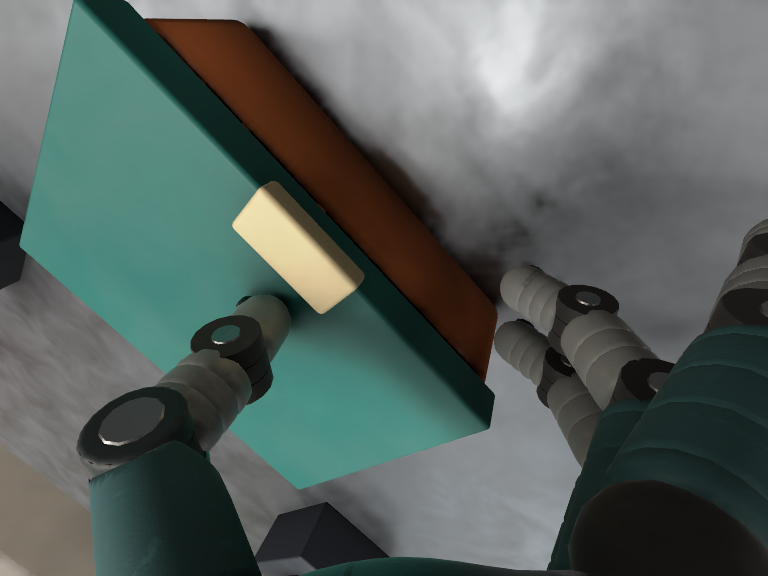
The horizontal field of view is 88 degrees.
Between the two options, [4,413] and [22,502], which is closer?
[4,413]

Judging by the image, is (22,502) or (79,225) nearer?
(79,225)

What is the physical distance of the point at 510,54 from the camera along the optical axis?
0.142m

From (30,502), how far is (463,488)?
335.3cm

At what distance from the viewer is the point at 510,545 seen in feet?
0.997

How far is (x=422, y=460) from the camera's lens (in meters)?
0.285

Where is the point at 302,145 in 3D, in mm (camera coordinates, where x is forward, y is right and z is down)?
(149, -30, -53)

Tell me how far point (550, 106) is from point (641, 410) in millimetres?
113

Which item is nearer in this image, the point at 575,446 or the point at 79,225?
the point at 575,446

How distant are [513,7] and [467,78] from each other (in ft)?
0.083

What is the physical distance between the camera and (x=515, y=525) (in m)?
0.288

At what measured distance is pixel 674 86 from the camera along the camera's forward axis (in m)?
0.131

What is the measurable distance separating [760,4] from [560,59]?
53mm

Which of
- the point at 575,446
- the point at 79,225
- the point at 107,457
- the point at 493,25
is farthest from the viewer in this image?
the point at 79,225

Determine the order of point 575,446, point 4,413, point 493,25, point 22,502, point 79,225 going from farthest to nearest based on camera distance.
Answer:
point 22,502 > point 4,413 > point 79,225 > point 493,25 > point 575,446

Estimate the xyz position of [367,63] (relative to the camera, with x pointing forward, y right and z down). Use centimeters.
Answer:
(16.0, -0.7, -9.0)

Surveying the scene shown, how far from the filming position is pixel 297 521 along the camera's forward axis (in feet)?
1.238

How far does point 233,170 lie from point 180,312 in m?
0.078

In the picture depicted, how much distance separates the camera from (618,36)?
130 mm

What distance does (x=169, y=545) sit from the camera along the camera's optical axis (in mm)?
68

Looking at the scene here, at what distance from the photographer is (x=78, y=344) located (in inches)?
14.67

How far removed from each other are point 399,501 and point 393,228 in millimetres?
256

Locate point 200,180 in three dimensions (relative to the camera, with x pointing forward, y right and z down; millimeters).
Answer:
(128, -59, -34)
